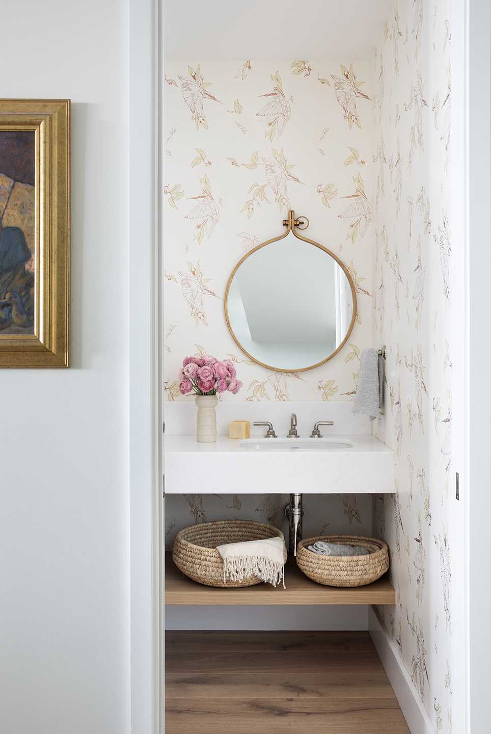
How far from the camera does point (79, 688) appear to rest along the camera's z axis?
1.43 m

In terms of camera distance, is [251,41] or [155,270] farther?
[251,41]

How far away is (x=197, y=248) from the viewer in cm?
295

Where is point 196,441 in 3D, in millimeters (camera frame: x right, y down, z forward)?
(-223, 338, 2717)

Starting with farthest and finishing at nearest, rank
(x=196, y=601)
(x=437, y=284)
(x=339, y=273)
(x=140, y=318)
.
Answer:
(x=339, y=273), (x=196, y=601), (x=437, y=284), (x=140, y=318)

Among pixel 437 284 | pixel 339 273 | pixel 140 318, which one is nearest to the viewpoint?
pixel 140 318

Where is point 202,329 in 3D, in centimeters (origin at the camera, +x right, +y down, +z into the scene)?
(-21, -19, 296)

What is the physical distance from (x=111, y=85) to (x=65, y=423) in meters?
0.81

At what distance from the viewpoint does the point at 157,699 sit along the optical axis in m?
1.45

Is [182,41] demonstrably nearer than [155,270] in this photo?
No

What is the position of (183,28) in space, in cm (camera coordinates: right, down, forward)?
(-27, -148, 262)

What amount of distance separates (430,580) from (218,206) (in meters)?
1.94

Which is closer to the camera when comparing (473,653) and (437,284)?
(473,653)

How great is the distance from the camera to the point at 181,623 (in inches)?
113

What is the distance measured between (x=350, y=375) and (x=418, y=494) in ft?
3.28

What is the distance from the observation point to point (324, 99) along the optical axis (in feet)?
9.61

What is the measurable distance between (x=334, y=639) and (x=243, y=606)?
17.6 inches

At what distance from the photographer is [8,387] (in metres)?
1.43

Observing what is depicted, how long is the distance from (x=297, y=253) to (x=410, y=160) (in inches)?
34.3

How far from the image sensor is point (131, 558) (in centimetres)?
142

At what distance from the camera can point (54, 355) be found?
141cm

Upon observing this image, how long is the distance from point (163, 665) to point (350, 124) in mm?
2499

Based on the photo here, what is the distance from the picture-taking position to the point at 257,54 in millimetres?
2867
